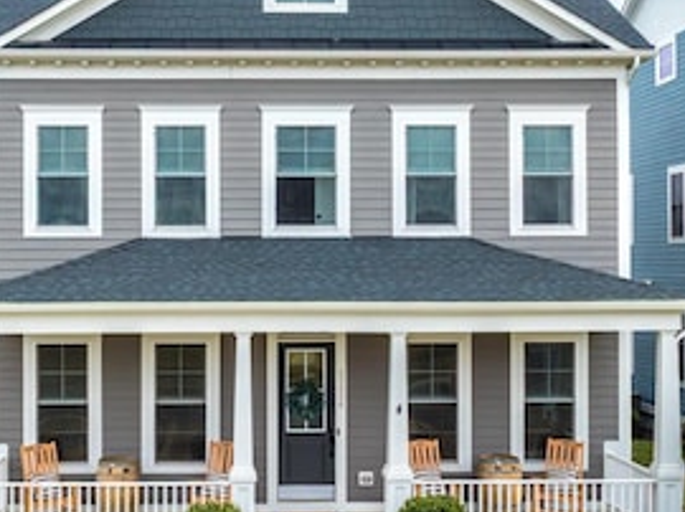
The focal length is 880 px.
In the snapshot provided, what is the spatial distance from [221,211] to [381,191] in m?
2.37

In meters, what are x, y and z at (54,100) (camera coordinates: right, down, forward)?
(-4.17, -2.26, 12.31)

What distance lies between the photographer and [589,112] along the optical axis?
44.1 feet

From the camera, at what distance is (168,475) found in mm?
12240

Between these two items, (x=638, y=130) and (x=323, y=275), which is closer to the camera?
(x=323, y=275)

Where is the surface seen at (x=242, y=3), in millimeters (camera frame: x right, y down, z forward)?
(-1524, -3784, 13077)

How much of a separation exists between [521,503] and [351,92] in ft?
19.9

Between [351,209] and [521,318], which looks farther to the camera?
[351,209]

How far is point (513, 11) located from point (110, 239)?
22.6ft

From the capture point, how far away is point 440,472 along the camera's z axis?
12.6m

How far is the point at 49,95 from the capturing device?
40.3 ft

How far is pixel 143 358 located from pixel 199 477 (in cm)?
183

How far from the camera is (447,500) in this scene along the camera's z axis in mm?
10288

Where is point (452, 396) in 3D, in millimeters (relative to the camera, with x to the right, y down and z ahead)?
(1521, 1999, 12951)

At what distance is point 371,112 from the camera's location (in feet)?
42.9

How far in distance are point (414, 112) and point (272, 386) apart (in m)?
4.48

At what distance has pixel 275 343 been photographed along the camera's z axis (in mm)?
12462

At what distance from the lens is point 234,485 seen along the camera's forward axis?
1042 cm

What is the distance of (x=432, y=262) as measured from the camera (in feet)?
40.3

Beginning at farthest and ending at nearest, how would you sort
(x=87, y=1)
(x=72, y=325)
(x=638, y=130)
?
(x=638, y=130) → (x=87, y=1) → (x=72, y=325)

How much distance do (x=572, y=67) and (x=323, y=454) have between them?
666 cm

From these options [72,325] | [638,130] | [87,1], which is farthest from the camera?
[638,130]

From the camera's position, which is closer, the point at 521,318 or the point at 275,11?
the point at 521,318
